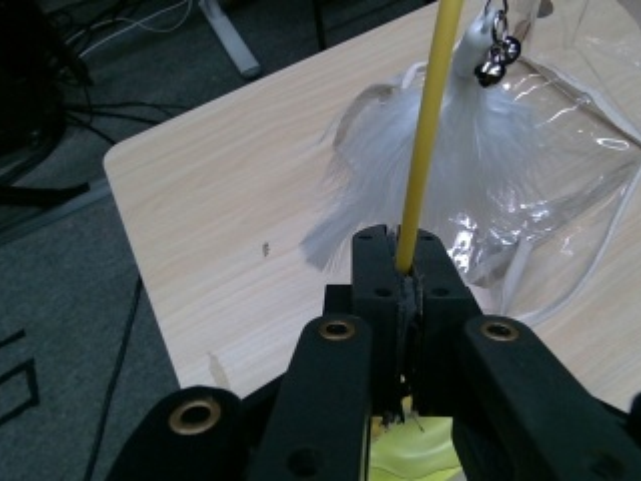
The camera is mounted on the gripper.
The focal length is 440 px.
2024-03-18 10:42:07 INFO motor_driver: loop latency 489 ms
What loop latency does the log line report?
The log line reports a loop latency of 489 ms.
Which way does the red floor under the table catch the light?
The floor is dark grey, not red.
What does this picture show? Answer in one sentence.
A black robotic gripper holds a thin yellow stick above a light wooden table, on which lie a fluffy white feathery item with small metal bells and some clear plastic.
The wand @ <423, 151> closer than 4 cm to the lens? Reply YES or NO.
NO.
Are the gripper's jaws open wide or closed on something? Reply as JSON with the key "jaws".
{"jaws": "closed on something"}
